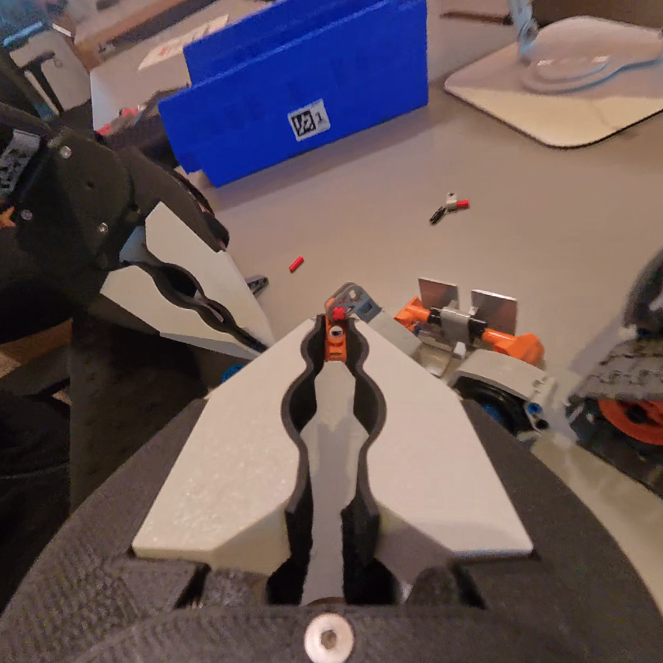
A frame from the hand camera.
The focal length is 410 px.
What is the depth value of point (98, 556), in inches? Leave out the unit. 2.3
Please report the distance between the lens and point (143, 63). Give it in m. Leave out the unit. 1.305
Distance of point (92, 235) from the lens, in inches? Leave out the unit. 8.8
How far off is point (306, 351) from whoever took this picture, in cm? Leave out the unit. 11.3
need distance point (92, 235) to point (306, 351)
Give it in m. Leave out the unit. 0.174
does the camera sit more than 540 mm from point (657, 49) no
